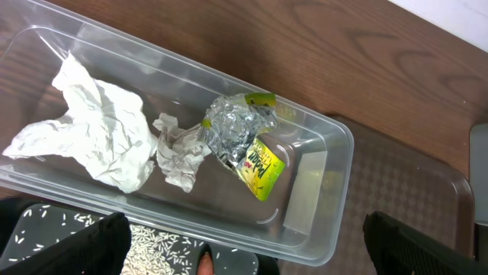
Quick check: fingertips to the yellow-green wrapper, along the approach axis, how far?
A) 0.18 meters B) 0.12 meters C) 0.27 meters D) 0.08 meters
A
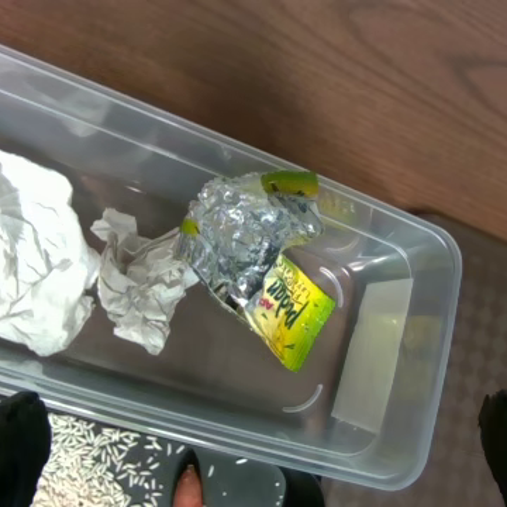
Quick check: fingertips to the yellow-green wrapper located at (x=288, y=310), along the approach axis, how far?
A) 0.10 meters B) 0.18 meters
B
